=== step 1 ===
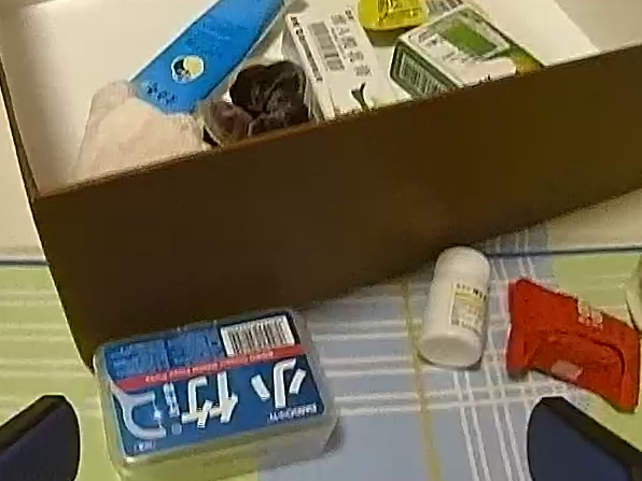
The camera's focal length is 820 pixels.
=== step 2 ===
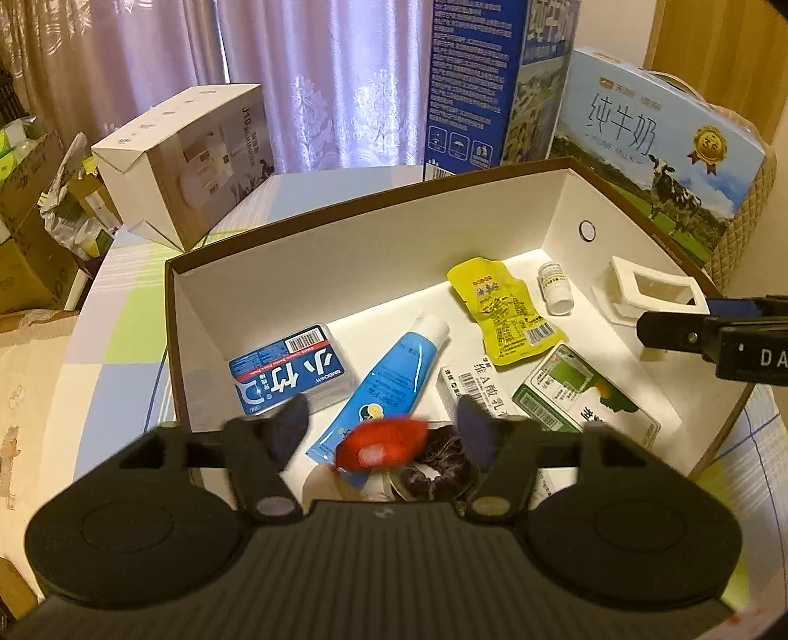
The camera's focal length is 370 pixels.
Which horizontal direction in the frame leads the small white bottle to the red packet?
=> Left.
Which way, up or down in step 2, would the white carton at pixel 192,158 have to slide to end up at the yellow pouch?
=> Down.
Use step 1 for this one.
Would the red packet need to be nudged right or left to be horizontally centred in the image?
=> Left.
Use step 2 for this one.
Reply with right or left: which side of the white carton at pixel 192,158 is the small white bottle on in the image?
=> Right.
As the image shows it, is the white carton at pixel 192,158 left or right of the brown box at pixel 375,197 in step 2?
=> Left.
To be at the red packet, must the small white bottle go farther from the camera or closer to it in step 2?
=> Closer.
